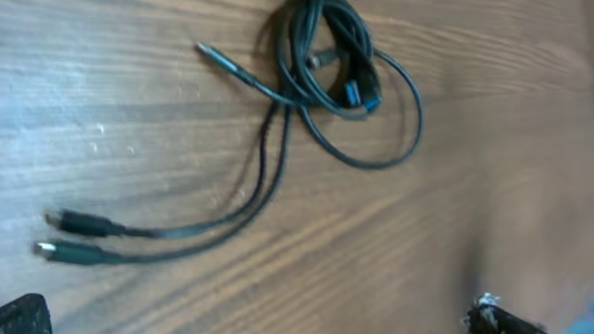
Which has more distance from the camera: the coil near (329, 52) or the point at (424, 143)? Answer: point at (424, 143)
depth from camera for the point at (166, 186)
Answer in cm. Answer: 24.4
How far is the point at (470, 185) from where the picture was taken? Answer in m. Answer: 0.490
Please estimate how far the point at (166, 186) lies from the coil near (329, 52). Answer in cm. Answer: 17.2
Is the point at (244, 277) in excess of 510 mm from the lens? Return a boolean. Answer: False
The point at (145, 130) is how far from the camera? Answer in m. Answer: 0.238
